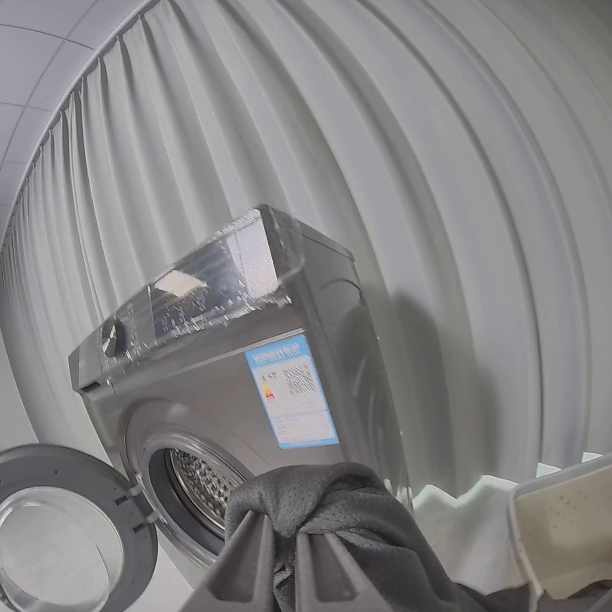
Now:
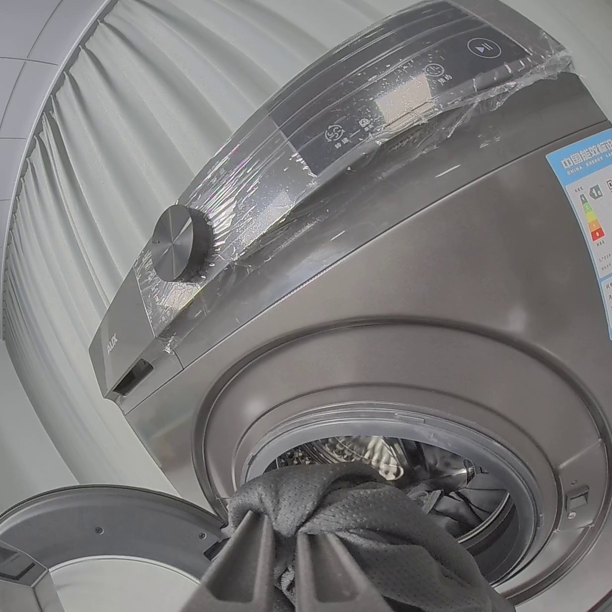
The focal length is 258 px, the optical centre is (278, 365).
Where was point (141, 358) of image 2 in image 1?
[95, 380]
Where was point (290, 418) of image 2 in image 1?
[159, 433]
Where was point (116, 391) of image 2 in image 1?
[82, 389]
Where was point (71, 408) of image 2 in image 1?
[45, 371]
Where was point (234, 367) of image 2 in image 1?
[135, 401]
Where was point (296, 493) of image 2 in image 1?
on the gripper
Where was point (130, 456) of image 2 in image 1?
[90, 426]
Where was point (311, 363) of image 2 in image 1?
[164, 411]
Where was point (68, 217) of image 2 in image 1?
[75, 203]
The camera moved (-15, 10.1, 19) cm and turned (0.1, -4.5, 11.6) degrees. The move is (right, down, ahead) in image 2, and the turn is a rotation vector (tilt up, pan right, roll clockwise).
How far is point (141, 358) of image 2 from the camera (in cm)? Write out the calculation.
Same point in image 1: (95, 380)
Lens distortion: too large to triangulate
Depth: about 26.4 cm
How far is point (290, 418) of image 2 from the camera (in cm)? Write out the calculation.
Same point in image 1: (159, 433)
Lens distortion: too large to triangulate
Depth: about 22.3 cm
